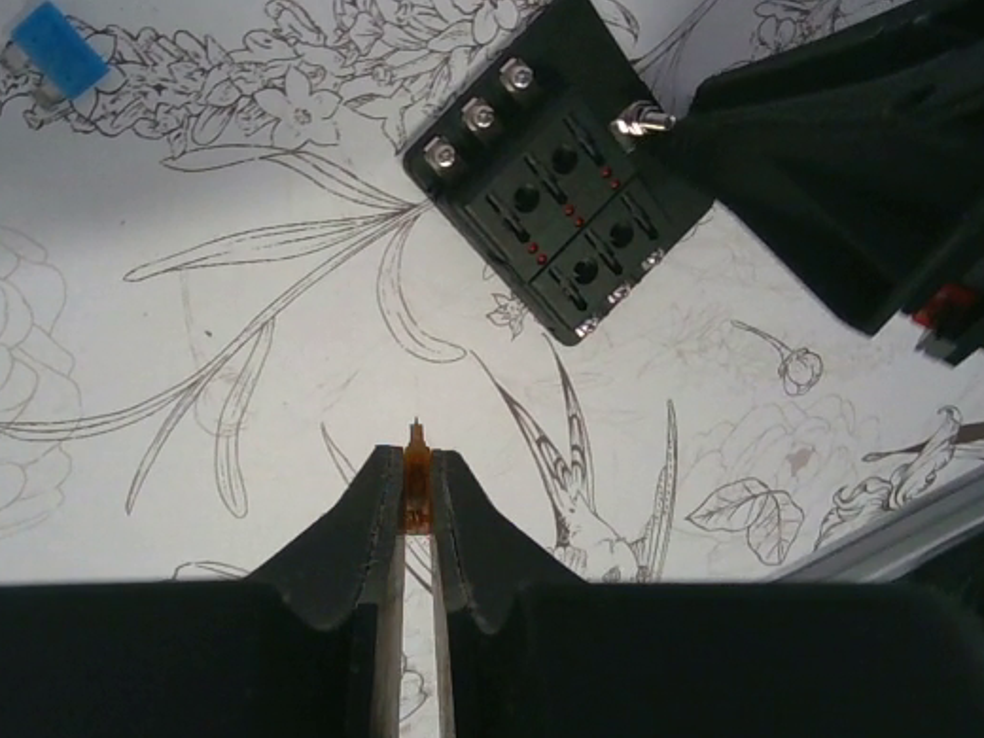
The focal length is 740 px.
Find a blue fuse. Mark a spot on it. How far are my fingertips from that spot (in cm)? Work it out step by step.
Where the fingertips would meet: at (395, 462), depth ≈ 15.0 cm
Blue fuse: at (57, 50), depth ≈ 17.4 cm
Forward = object depth - fingertip depth = 17.4 - 15.0 = 2.4 cm
Right of the fingertips ≈ -8.1 cm
Down from the fingertips ≈ -9.4 cm
Straight-line distance = √(forward² + right² + down²) = √(2.4² + (-8.1)² + (-9.4)²) = 12.6 cm
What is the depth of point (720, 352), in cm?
27.6
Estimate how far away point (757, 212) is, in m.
0.208
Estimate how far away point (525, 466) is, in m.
0.266
